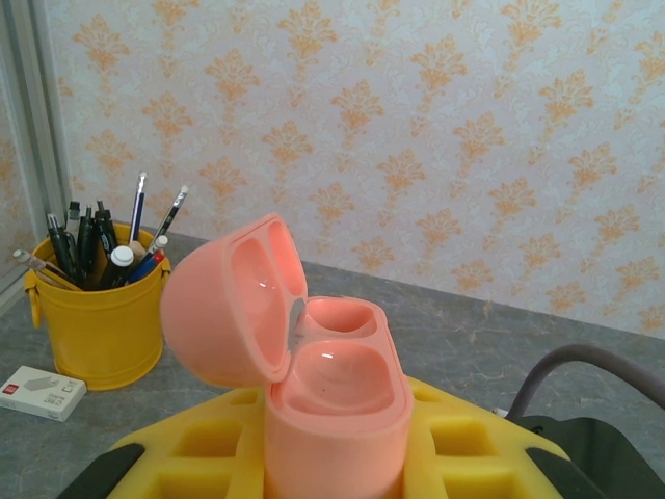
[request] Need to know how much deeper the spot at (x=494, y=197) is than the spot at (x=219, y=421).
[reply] 43.8 cm
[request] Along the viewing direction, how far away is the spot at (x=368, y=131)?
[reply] 47.3 cm
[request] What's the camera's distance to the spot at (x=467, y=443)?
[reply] 6.8 cm
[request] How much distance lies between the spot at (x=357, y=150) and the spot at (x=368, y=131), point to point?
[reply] 2.5 cm
